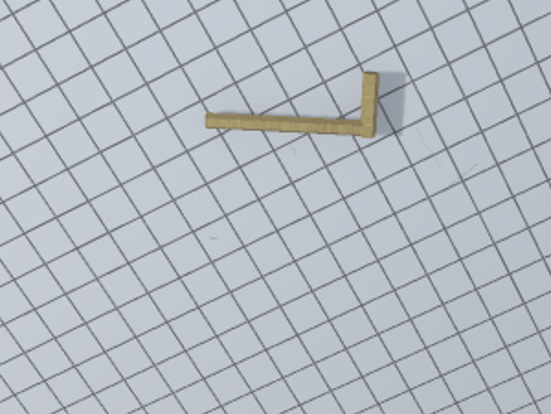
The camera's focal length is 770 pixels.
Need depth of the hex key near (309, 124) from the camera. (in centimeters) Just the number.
34.7

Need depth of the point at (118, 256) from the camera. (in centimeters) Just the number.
38.8

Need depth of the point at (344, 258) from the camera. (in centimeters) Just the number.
37.7

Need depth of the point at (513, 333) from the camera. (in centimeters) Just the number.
38.4

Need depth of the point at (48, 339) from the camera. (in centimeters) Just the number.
40.9

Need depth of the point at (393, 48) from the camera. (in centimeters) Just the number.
33.7

